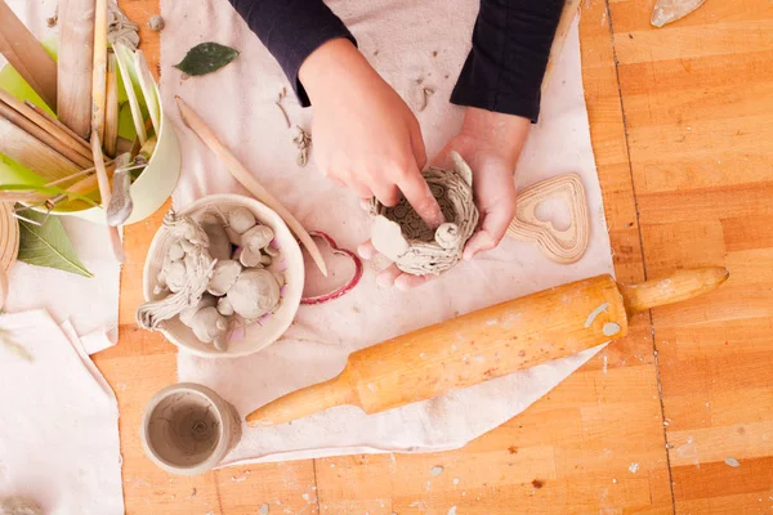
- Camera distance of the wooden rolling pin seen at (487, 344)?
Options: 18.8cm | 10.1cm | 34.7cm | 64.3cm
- 64.3cm
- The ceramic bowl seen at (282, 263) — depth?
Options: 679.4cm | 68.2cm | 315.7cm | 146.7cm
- 68.2cm
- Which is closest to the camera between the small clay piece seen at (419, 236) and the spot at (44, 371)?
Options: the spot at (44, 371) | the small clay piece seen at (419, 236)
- the small clay piece seen at (419, 236)
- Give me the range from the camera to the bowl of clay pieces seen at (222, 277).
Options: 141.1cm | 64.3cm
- 64.3cm
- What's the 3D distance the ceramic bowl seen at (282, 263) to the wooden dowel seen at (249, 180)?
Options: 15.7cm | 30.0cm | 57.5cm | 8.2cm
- 8.2cm
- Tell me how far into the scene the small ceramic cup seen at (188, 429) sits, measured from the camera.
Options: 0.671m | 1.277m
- 0.671m
